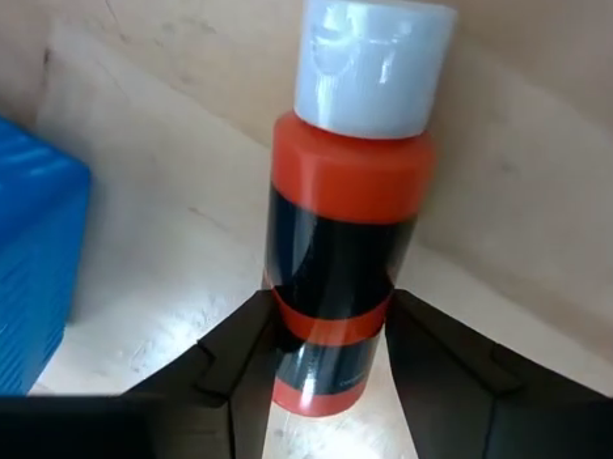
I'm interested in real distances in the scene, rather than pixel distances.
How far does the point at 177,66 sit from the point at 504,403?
3.45 inches

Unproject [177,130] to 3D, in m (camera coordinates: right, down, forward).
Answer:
(-0.030, -0.023, 0.099)

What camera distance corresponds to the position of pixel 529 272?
0.10 metres

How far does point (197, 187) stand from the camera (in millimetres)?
105

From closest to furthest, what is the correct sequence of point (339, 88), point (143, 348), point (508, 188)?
point (339, 88) → point (508, 188) → point (143, 348)

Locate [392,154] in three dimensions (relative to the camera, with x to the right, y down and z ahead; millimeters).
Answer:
(15, -13, 73)

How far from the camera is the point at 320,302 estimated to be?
0.08 meters

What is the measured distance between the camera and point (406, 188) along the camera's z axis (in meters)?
0.07

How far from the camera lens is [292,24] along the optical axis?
83 mm

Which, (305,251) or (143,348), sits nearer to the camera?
(305,251)

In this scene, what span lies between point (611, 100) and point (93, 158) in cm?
11.4

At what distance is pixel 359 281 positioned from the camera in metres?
0.08

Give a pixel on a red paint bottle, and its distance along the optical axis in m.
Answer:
(351,188), 0.072 m

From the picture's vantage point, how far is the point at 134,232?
0.381 ft

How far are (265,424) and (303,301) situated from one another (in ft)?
0.08

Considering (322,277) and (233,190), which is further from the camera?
(233,190)

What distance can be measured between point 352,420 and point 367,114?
0.11 metres

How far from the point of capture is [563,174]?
0.285 feet
